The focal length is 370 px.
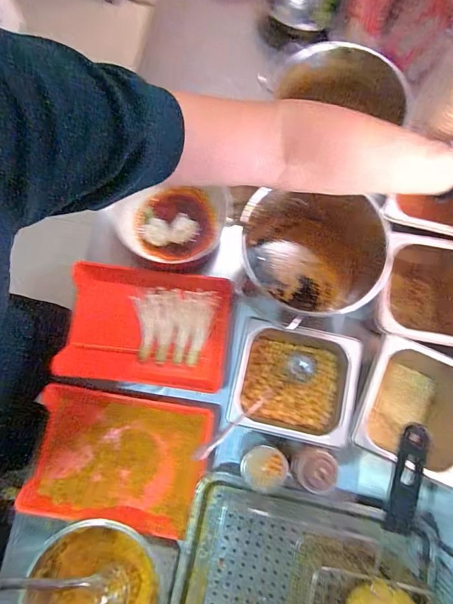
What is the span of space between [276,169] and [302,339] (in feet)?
1.197

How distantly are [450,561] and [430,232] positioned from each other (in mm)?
492

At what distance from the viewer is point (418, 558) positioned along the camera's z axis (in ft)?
1.815

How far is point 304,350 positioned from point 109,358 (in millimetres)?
358

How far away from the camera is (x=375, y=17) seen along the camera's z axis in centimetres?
78.8

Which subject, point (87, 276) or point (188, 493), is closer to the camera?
point (188, 493)

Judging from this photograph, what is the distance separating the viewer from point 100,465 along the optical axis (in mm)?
660

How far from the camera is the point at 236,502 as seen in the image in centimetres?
63.3

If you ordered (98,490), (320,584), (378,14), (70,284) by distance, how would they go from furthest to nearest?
1. (378,14)
2. (70,284)
3. (98,490)
4. (320,584)

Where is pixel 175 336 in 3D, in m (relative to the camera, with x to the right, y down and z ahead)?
(-0.097, 0.066, 0.695)

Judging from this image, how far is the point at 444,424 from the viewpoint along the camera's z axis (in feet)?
2.035

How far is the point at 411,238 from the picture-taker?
603 mm

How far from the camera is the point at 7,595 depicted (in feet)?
1.752

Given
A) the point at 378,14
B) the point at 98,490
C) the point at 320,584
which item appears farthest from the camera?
the point at 378,14

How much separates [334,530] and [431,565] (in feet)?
0.457

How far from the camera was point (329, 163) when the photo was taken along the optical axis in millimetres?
312

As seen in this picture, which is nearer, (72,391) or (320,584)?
(320,584)

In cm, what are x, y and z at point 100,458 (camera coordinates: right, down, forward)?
(-23.2, 28.8, 66.8)

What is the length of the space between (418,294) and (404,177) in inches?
16.90

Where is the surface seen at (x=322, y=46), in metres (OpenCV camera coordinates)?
(0.157, -0.421, 0.613)

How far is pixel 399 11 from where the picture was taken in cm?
74.7

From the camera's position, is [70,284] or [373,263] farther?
[70,284]

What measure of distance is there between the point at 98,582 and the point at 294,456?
14.67 inches
